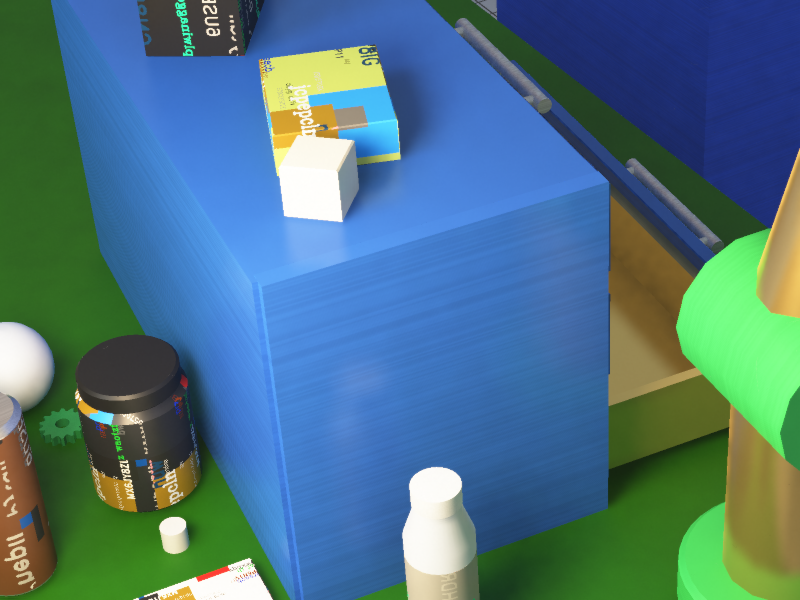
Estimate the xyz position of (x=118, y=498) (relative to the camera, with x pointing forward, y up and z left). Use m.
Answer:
(1.236, -0.132, 0.187)

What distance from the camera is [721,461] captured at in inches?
49.26

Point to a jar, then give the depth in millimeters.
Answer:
[138, 423], 1195 millimeters

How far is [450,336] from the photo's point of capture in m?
1.084

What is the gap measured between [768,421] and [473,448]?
0.716ft

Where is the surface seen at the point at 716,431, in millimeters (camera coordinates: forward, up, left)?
(1276, -90, -217)

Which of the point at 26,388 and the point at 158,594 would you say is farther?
the point at 26,388

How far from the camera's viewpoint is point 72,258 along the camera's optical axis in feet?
4.902

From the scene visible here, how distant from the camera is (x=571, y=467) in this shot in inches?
46.70

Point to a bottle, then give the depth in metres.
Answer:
(439, 540), 1.068 metres

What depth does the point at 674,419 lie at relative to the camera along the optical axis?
1.233m

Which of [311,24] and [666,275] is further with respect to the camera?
[666,275]

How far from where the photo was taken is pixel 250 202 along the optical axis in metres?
1.077

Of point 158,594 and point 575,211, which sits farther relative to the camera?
point 158,594

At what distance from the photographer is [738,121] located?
2479 mm

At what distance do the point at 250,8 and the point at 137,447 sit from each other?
0.979 ft

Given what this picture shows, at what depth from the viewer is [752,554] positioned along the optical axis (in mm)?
1086

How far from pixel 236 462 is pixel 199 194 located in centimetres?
20.8

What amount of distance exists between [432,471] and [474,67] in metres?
0.273
